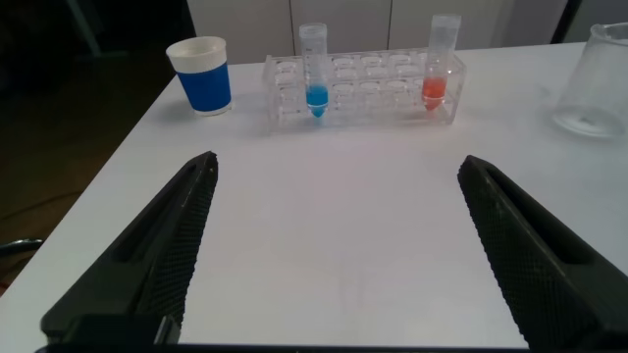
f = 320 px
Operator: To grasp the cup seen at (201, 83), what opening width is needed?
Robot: About 63 mm
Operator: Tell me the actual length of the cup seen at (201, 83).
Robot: About 108 mm
